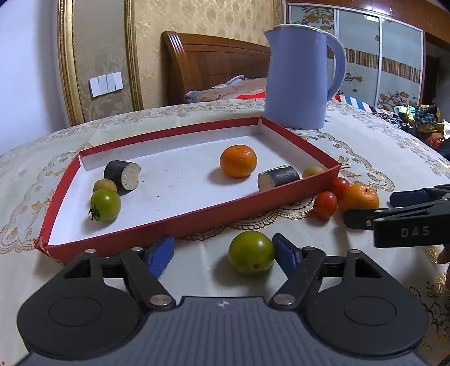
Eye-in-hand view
Estimate the distance from the camera to the red tray. (in inches) Number only.
Answer:
6.4
Estimate the distance from the camera to the loose green tomato. (in inches) Number only.
Answer:
5.2
Would the loose green tomato make it through a 2 inches-wide passage?
Answer:
Yes.
